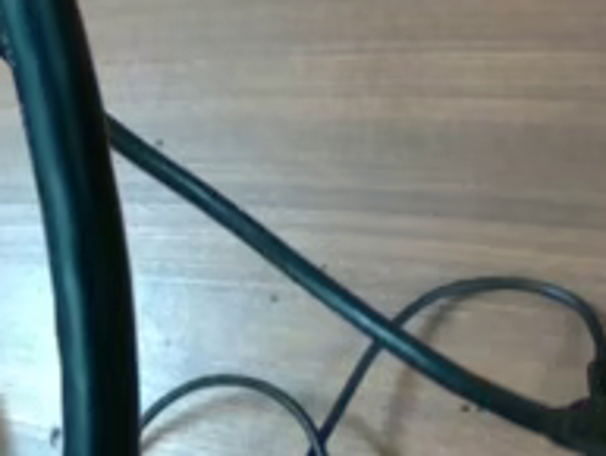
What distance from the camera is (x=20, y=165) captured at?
2.090ft

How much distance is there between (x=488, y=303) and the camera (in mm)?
523

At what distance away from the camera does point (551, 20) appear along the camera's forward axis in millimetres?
563

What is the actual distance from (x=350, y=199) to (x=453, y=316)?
85 mm

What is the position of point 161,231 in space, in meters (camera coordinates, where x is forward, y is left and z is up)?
(0.589, 0.083, -0.002)

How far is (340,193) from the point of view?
56.5 centimetres

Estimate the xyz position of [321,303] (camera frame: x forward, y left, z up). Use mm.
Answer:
(544, -8, -40)

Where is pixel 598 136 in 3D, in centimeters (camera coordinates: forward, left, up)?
(53.5, -13.6, 4.2)

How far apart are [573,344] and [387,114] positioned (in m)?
0.154

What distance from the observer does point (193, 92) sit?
2.017 feet

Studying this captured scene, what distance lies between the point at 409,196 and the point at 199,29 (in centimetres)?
17.3

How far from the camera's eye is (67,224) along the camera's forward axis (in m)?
0.074

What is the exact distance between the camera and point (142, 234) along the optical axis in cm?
59.4

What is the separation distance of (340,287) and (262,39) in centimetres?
16.3

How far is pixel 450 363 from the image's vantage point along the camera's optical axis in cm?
51.2

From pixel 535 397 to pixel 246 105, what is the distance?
0.745ft

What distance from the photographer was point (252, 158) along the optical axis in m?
0.587
